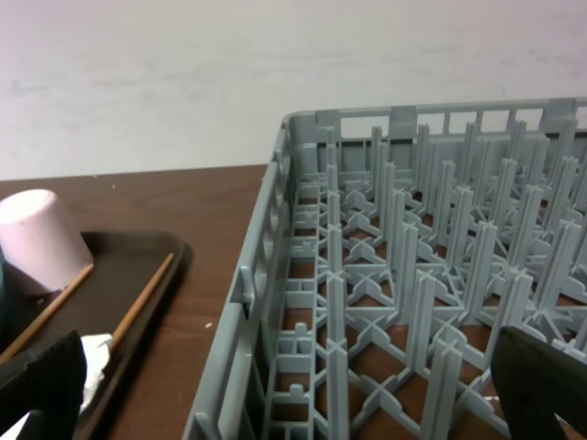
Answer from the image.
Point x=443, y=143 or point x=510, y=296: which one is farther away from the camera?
Point x=443, y=143

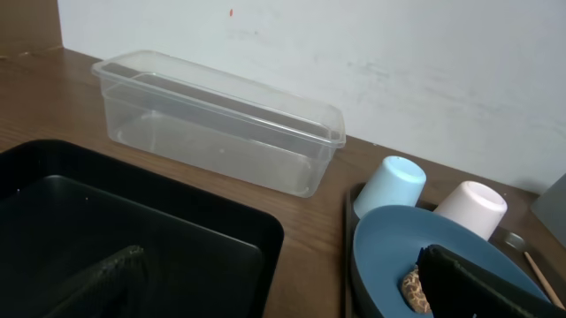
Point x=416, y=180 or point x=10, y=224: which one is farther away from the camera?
Point x=416, y=180

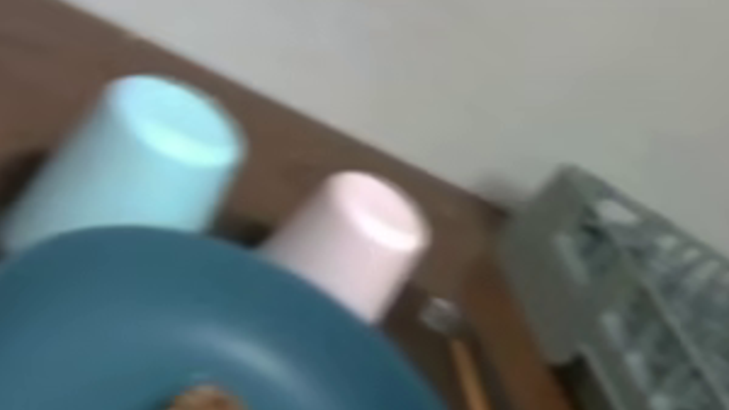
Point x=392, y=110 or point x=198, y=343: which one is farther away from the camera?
Point x=392, y=110

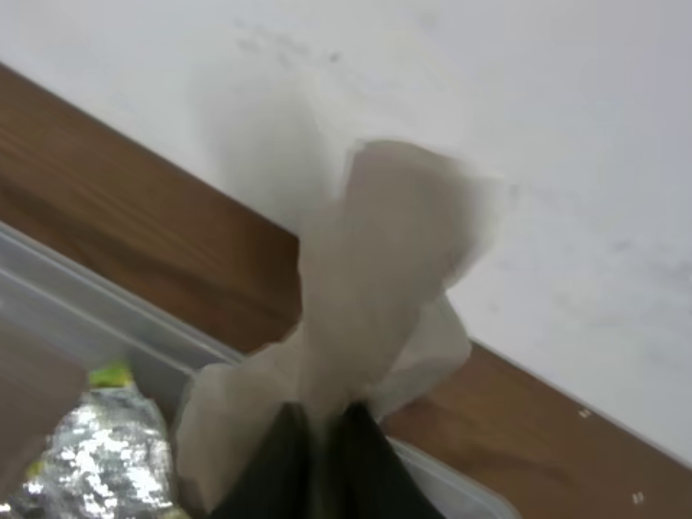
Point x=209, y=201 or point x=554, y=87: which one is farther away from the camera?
Point x=209, y=201

